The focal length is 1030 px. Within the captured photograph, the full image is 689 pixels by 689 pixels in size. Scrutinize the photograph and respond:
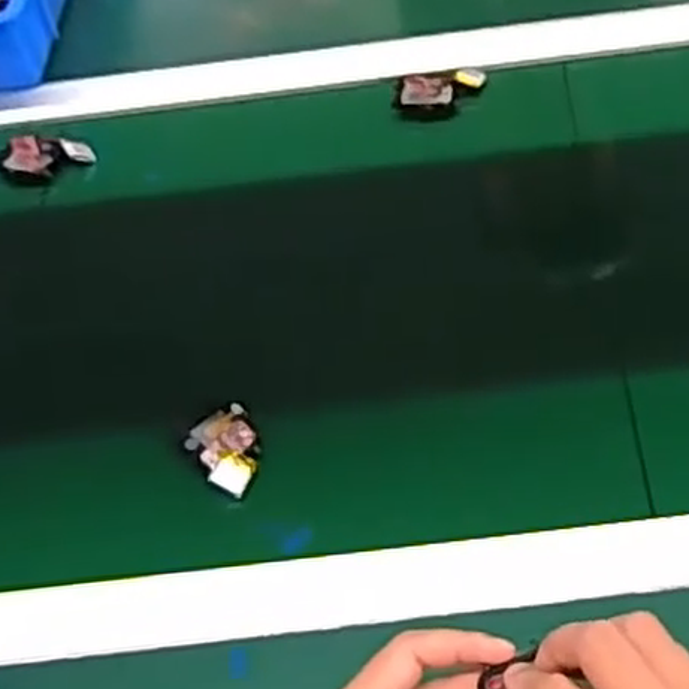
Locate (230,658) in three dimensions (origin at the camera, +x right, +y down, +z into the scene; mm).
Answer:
(-56, 154, 504)

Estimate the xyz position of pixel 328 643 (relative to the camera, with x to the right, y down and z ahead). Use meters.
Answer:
(-0.009, 0.150, 0.509)

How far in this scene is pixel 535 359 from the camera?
1.182 m

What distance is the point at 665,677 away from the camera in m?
0.349

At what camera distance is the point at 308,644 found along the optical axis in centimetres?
50.7

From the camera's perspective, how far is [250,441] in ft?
1.904

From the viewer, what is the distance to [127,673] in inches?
19.74

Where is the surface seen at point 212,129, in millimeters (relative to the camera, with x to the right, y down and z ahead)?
(-88, -148, 787)

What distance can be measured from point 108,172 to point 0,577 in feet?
1.067

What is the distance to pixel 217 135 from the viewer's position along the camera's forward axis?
786 millimetres

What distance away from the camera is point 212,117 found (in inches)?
30.94

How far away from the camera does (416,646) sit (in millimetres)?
414

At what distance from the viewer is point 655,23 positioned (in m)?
0.768
